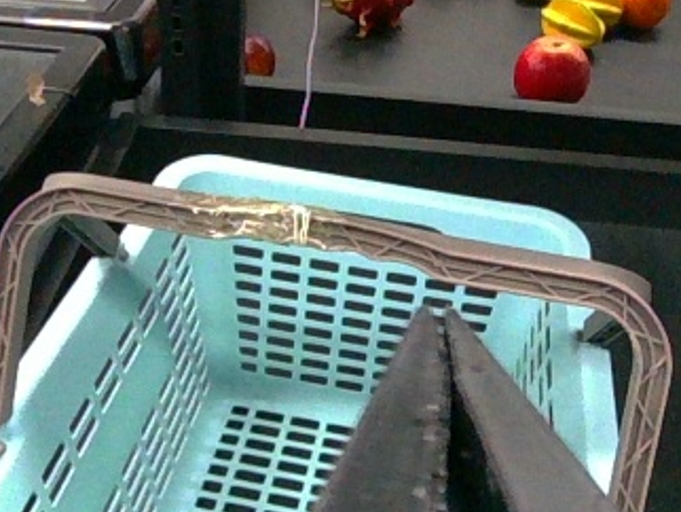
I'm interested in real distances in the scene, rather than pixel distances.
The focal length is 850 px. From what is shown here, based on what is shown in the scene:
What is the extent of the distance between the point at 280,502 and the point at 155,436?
0.11 m

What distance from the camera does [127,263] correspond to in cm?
50.2

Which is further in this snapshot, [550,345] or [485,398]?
[550,345]

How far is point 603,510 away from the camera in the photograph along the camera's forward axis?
0.230 feet

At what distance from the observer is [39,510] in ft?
1.40

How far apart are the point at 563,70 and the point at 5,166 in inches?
27.40

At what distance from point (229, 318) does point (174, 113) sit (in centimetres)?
31.5

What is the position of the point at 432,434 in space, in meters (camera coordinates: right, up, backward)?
(0.008, -0.016, -0.077)

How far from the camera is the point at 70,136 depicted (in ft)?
2.45

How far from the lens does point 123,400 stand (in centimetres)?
51.3

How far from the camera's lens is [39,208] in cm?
37.2

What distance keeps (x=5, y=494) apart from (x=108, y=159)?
18.16 inches

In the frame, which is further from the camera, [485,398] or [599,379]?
[599,379]

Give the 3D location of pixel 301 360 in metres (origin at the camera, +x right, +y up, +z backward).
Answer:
(-0.031, -0.081, -0.674)

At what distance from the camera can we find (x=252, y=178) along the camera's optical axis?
0.58m

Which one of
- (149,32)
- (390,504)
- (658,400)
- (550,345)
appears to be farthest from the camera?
(149,32)

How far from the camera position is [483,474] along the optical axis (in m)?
0.07

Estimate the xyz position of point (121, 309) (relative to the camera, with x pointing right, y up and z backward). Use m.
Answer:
(-0.127, -0.031, -0.497)

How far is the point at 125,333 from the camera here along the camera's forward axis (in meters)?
0.51

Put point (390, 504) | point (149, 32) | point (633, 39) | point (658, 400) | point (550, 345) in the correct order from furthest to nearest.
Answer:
1. point (633, 39)
2. point (149, 32)
3. point (550, 345)
4. point (658, 400)
5. point (390, 504)

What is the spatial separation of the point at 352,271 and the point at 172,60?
35.2 cm

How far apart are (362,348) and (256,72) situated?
502mm

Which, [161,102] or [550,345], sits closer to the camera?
[550,345]
